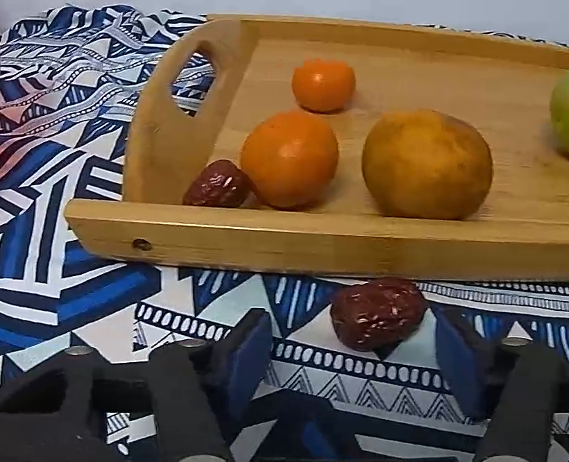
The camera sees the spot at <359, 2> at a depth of 0.528 meters.
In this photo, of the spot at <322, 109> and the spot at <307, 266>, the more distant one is the spot at <322, 109>.
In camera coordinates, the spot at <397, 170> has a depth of 0.181 meters.
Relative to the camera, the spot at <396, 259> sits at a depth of 0.184 meters.
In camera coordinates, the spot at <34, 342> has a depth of 0.176 meters.
